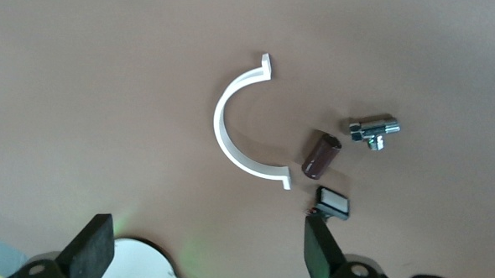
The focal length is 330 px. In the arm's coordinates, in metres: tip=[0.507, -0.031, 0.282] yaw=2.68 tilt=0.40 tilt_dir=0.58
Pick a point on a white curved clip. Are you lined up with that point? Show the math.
White curved clip: pixel (222, 134)
Where the gripper would land: (265, 70)
Offset right in the picture ≈ -0.060 m
Offset up in the picture ≈ -0.102 m
Picture right, in the arm's axes = (cos(yaw), sin(yaw)) = (cos(2.68), sin(2.68)) = (-0.895, 0.445)
Picture up, in the arm's axes = (-sin(yaw), cos(yaw)) = (-0.445, -0.895)
Move = offset right × picture right + offset up × picture up = -0.060 × (-0.895, 0.445) + (-0.102) × (-0.445, -0.895) = (0.099, 0.065) m
New position = tip + move = (0.507, -0.031) + (0.099, 0.065) = (0.606, 0.034) m
Distance to move = √(0.099² + 0.065²) = 0.118 m
Lined up (within 0.02 m)? 0.118 ≥ 0.02, so no
